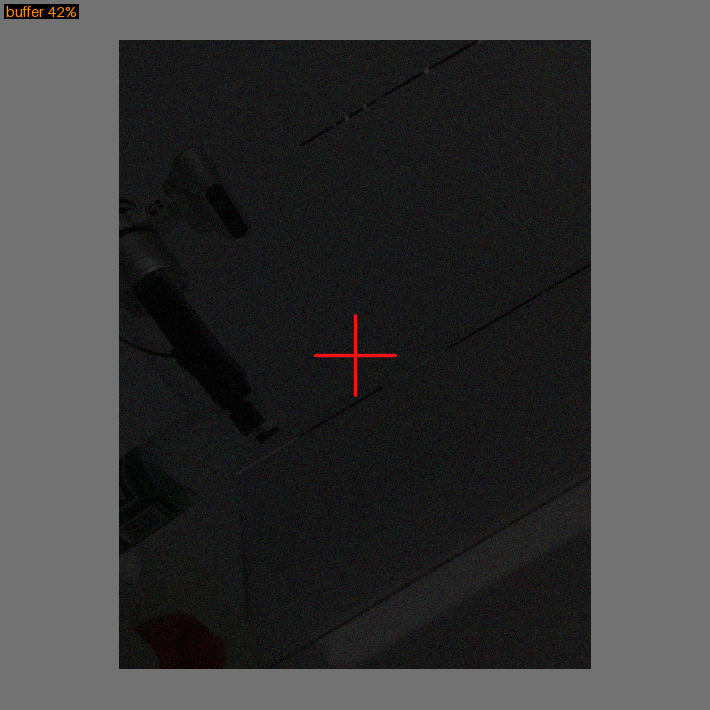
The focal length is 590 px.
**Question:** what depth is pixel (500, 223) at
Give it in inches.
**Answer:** 38.2 inches.

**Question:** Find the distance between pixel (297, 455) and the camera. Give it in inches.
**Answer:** 38.7 inches.

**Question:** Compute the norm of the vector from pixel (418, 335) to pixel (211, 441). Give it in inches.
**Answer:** 24.8 inches.

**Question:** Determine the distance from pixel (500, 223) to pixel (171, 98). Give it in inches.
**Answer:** 20.9 inches.

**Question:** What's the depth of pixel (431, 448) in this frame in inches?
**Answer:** 32.9 inches.

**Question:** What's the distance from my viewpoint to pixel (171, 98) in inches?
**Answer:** 33.3 inches.

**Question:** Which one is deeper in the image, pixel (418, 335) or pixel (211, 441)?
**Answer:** Pixel (418, 335).

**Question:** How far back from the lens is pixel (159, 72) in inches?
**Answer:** 32.8 inches.

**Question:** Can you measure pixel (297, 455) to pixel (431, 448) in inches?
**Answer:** 10.0 inches.

